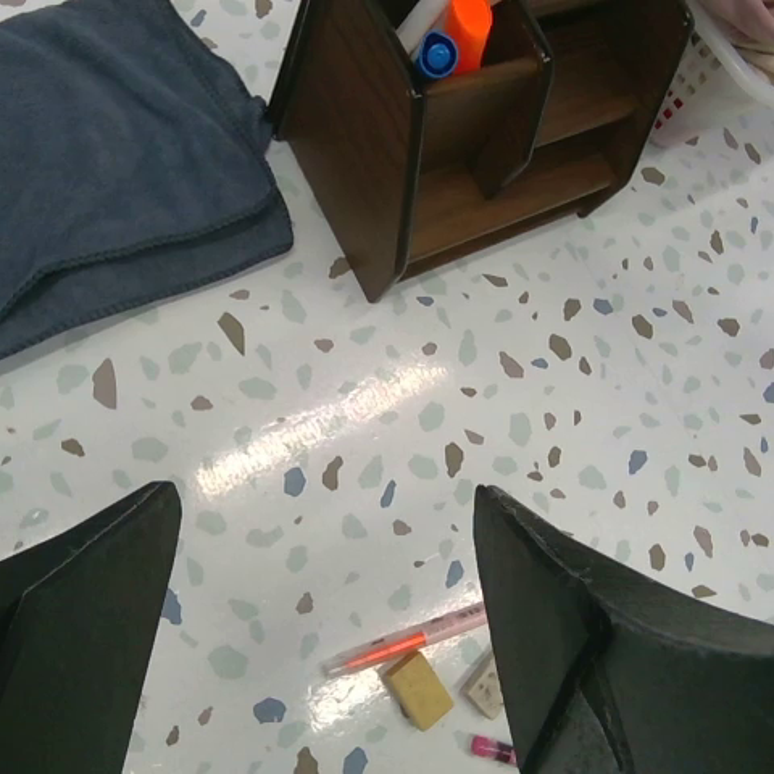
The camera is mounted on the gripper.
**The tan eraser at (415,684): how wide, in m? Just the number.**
0.023

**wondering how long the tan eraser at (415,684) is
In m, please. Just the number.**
0.035

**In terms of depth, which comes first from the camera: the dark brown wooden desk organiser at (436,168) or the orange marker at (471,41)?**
orange marker

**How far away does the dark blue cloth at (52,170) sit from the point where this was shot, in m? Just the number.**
0.339

